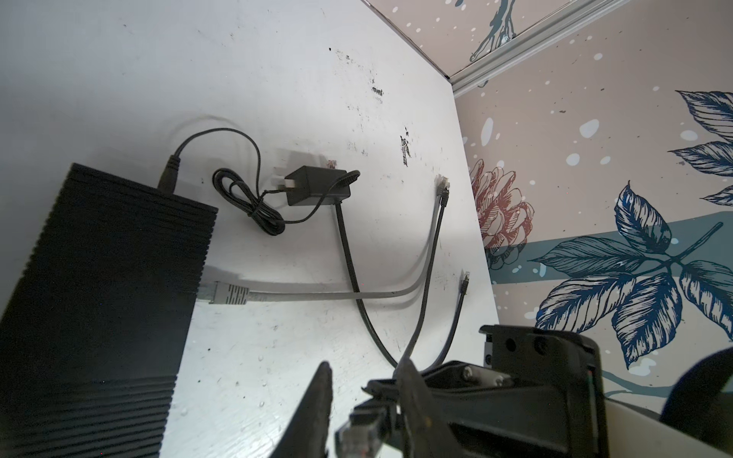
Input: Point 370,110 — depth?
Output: 364 mm
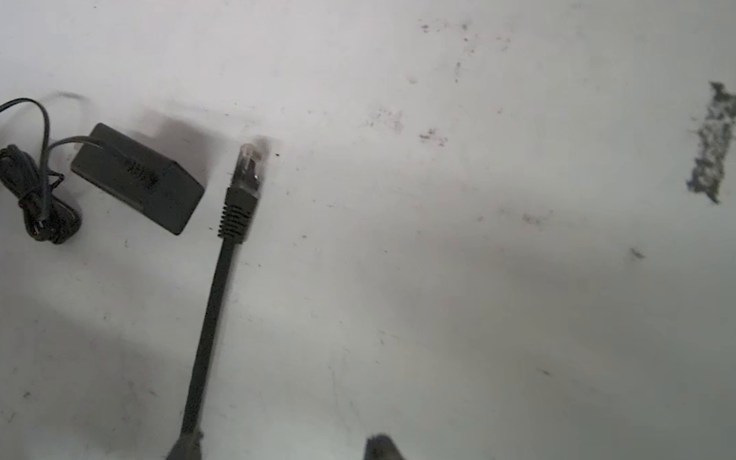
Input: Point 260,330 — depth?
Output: 194 mm
